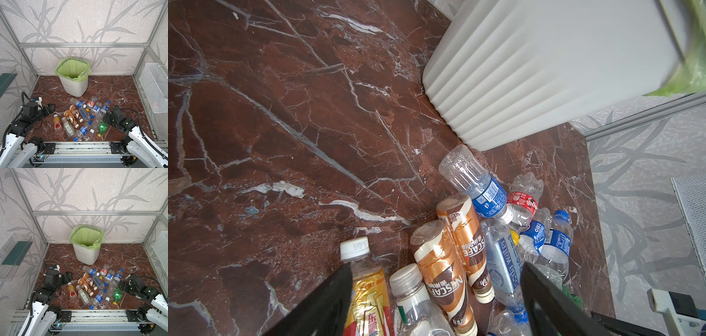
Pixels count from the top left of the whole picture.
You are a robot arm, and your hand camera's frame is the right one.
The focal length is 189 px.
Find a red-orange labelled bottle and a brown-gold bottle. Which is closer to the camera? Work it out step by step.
Red-orange labelled bottle: at (368, 293), depth ≈ 19.4 cm
Brown-gold bottle: at (445, 270), depth ≈ 24.2 cm
Depths: 19.4 < 24.2
Closer to the camera: red-orange labelled bottle
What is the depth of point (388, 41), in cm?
35.6
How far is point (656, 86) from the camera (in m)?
0.184
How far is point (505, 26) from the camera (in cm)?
21.2
